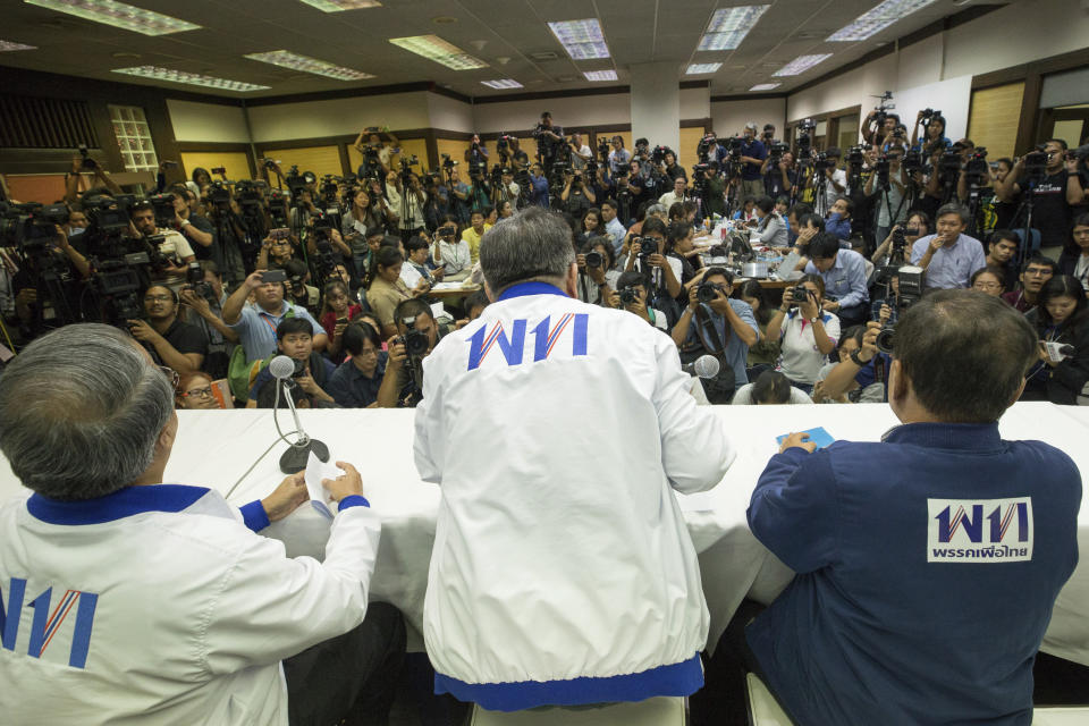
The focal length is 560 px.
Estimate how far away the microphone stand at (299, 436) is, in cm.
145.8
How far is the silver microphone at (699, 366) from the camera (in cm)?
140.8
